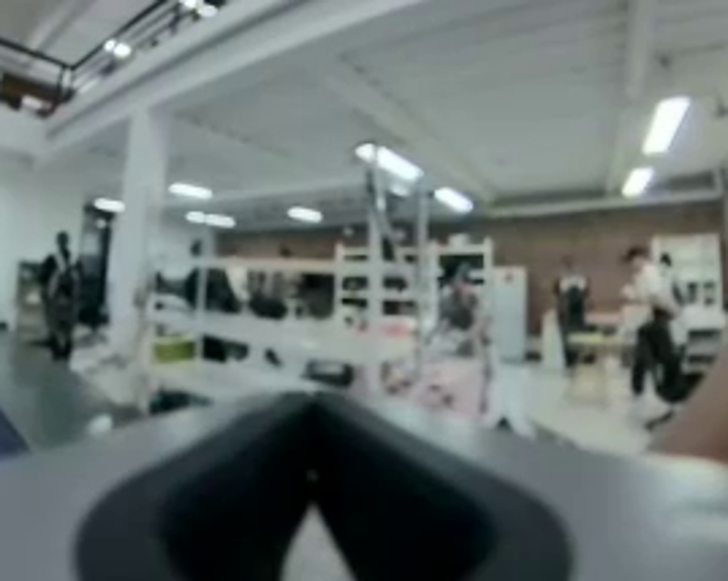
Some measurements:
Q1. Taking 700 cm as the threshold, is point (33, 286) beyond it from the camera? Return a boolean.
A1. False

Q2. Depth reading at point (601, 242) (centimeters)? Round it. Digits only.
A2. 543

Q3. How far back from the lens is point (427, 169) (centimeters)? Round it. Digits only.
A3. 449

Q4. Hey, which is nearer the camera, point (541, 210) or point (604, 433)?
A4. point (604, 433)

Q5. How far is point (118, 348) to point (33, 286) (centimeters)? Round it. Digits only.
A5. 270

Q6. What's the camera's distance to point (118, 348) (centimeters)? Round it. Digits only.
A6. 282

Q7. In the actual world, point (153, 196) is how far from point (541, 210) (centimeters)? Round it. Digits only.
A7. 507

